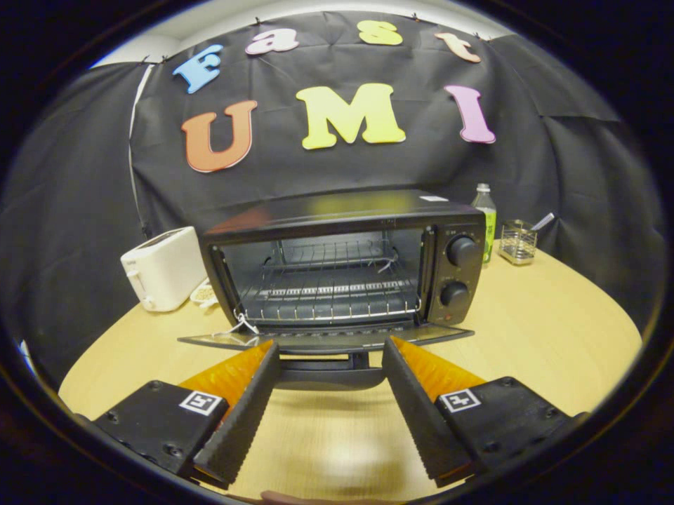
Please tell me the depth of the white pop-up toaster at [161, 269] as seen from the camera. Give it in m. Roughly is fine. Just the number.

0.35

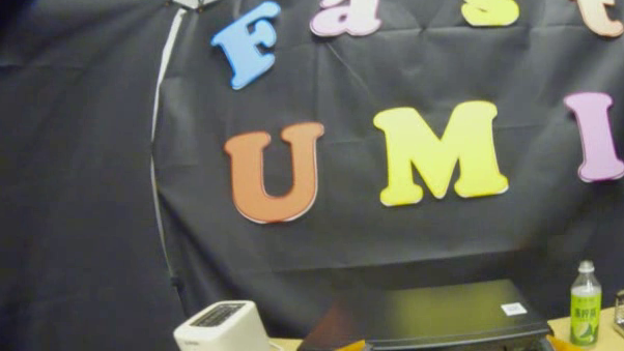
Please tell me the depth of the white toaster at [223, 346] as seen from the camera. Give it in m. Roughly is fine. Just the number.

0.53

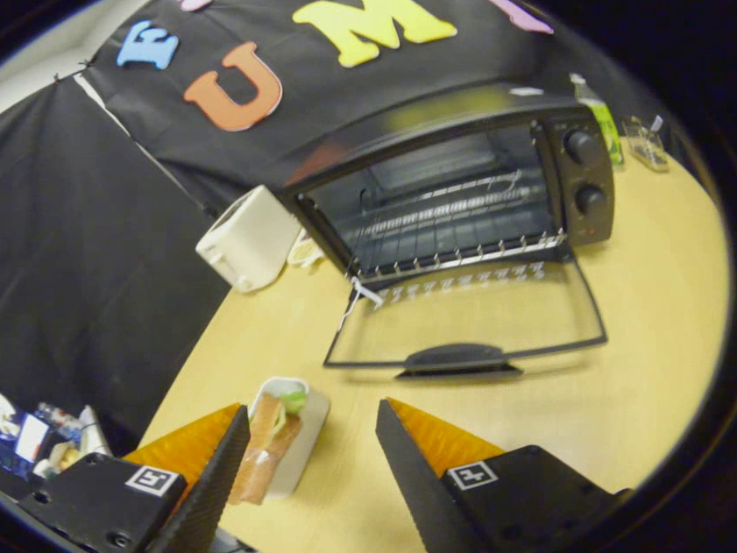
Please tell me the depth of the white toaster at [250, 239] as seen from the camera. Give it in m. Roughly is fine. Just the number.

0.47

